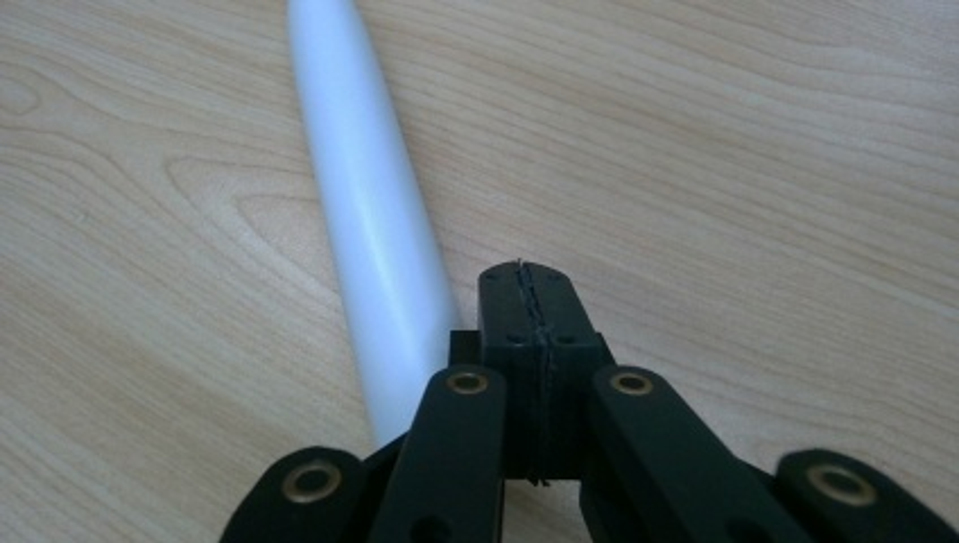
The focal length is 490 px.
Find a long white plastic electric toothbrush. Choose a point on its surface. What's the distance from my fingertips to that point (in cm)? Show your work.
Where the fingertips would meet: pixel (517, 299), depth ≈ 11.2 cm
Long white plastic electric toothbrush: pixel (394, 283), depth ≈ 11.7 cm
Forward = object depth - fingertip depth = 11.7 - 11.2 = 0.5 cm
Right of the fingertips ≈ -2.9 cm
Down from the fingertips ≈ -0.3 cm
Distance = sqrt(forward^2 + right^2 + down^2) = sqrt(0.5^2 + (-2.9)^2 + (-0.3)^2) = 3.0 cm
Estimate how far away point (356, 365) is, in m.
0.123
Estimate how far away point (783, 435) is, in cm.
11.4
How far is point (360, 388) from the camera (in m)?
0.121
